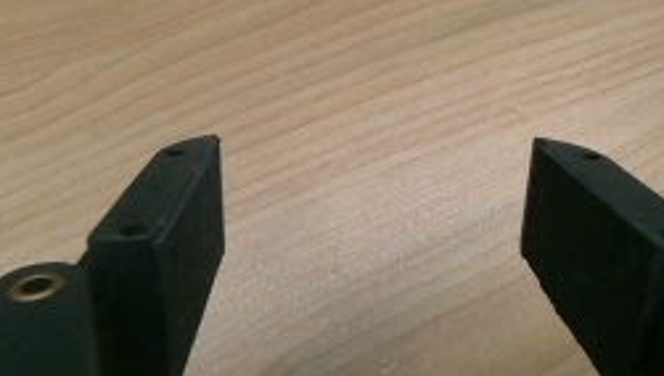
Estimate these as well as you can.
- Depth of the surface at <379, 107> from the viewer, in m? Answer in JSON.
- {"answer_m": 0.170}
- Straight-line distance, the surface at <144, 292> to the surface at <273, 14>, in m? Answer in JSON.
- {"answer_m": 0.140}
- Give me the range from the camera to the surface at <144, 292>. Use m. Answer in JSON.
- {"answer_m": 0.070}
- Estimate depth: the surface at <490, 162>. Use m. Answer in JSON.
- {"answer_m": 0.159}
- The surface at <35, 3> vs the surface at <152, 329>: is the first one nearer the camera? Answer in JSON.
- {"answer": false}
